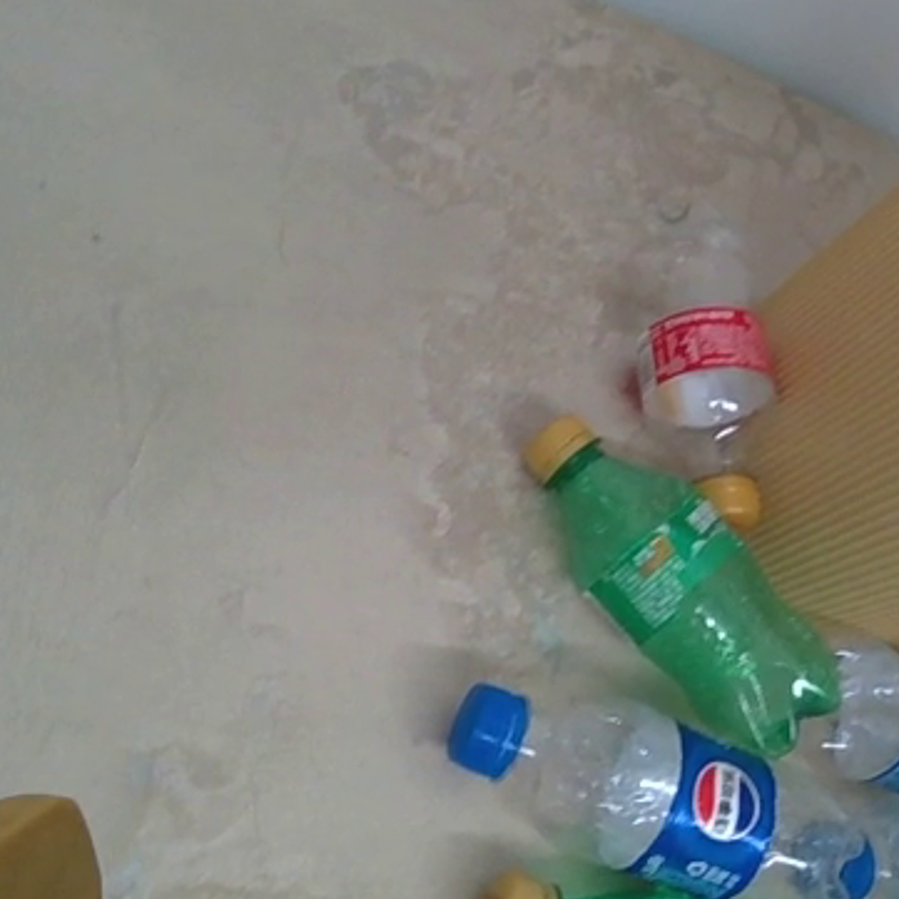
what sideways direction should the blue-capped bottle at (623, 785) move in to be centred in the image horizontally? left
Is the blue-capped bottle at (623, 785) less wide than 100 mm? yes
